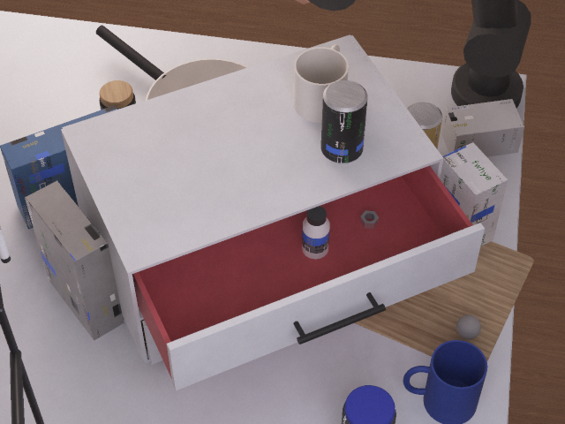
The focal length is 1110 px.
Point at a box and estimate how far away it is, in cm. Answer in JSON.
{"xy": [475, 186], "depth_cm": 179.8}
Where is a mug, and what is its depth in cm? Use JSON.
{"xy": [455, 371], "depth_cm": 174.2}
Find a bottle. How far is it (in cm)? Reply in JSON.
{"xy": [315, 233], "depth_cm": 169.8}
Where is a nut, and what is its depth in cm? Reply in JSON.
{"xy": [371, 215], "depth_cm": 179.3}
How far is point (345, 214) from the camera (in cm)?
180.4
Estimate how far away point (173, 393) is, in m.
1.75
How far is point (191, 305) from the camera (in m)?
1.69
